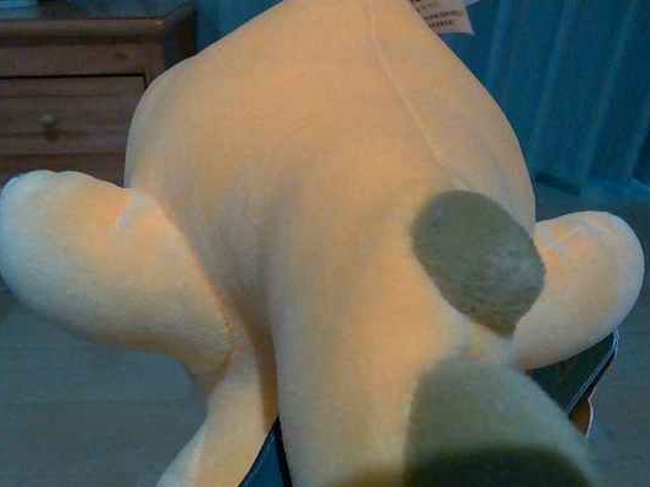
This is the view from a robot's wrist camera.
With the surface at column 346, row 447 set to zero depth, the surface at column 367, row 130 sits at one inch.
The surface at column 172, row 308 lies at roughly four inches from the camera.
The camera sees the surface at column 78, row 276 at a depth of four inches.
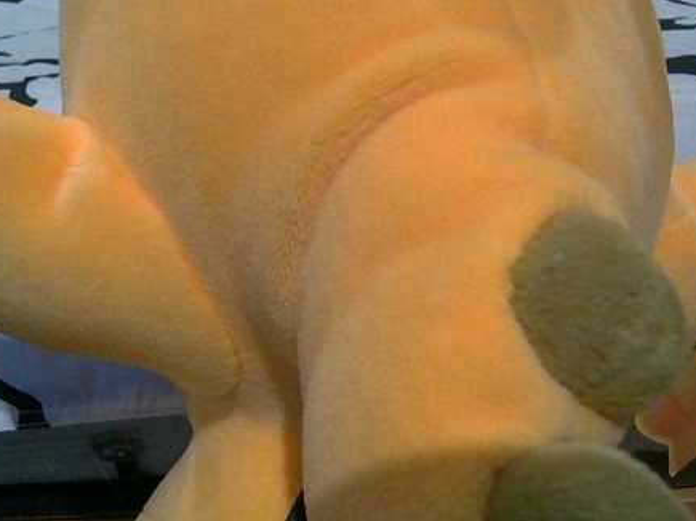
The surface at column 170, row 304 lies at roughly four inches from the camera.
The camera sees the surface at column 37, row 227 at a depth of four inches.
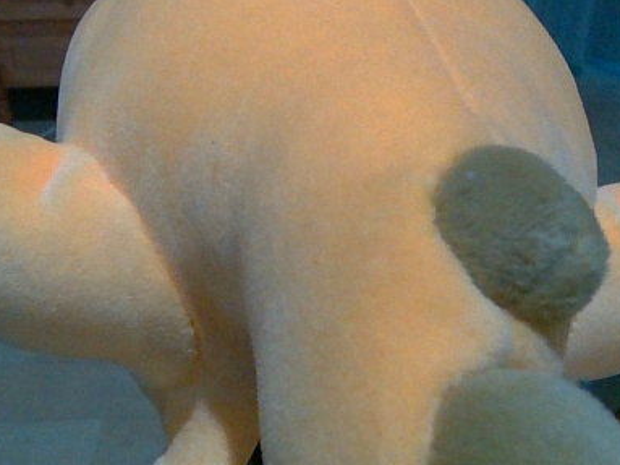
The orange-yellow plush animal @ column 324, row 154 lies at roughly three inches from the camera.
The camera sees the surface at column 420, row 29 at a depth of four inches.
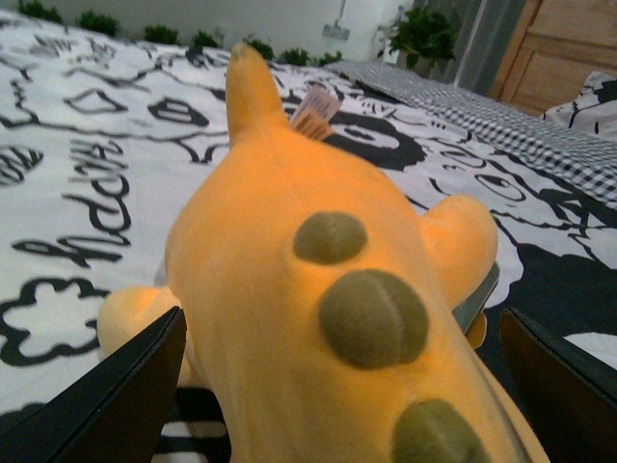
The surface at column 154, row 252 lies at roughly eleven inches from the camera.
The camera sees the plush toy @ column 328, row 289 at a depth of three inches.
